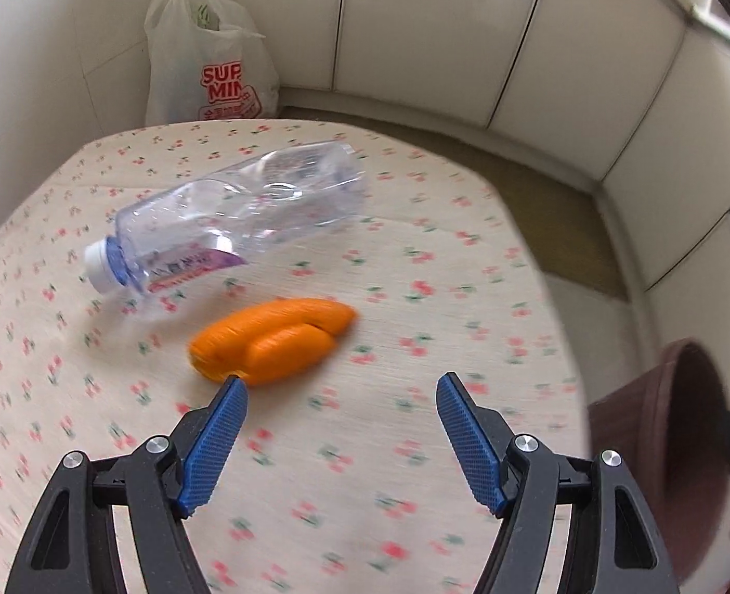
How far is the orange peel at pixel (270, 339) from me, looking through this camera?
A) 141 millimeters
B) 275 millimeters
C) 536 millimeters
A) 141 millimeters
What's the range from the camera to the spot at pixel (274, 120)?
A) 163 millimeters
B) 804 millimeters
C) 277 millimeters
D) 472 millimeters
C) 277 millimeters
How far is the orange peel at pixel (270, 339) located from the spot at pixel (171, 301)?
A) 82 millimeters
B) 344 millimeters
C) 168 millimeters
A) 82 millimeters
